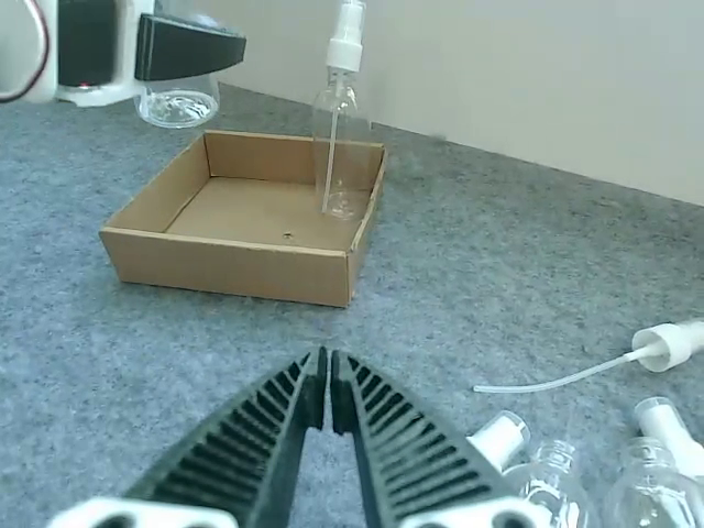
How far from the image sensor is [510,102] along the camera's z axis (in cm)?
44.1

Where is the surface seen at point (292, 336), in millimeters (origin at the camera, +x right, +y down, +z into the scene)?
(-41, 41, 283)

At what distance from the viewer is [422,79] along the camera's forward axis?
478mm

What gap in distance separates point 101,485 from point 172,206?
21.1cm

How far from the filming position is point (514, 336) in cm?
28.4

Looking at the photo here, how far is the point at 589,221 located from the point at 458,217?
0.323 ft

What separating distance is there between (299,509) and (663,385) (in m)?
0.192

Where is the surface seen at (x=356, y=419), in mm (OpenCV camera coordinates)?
(-2, 33, 104)

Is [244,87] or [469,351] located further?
[244,87]

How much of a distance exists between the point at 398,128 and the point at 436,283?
0.253 metres

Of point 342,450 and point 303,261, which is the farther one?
point 303,261

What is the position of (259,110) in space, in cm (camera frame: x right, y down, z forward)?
(-12.0, -17.5, 56.3)

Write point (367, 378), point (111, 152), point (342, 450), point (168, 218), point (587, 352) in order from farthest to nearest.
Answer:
point (111, 152)
point (168, 218)
point (587, 352)
point (342, 450)
point (367, 378)

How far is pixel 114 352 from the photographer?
0.274m

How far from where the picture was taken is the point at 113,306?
11.96 inches

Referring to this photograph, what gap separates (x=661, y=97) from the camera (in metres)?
0.374

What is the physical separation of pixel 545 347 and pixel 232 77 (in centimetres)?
51.8

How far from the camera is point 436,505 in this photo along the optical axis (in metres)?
0.080

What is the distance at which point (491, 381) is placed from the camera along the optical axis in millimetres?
258

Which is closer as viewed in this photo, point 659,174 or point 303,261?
point 303,261

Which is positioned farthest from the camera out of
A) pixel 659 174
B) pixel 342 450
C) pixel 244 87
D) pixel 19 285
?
pixel 244 87

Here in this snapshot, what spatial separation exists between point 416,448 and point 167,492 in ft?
0.143

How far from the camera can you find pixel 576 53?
39.1 centimetres
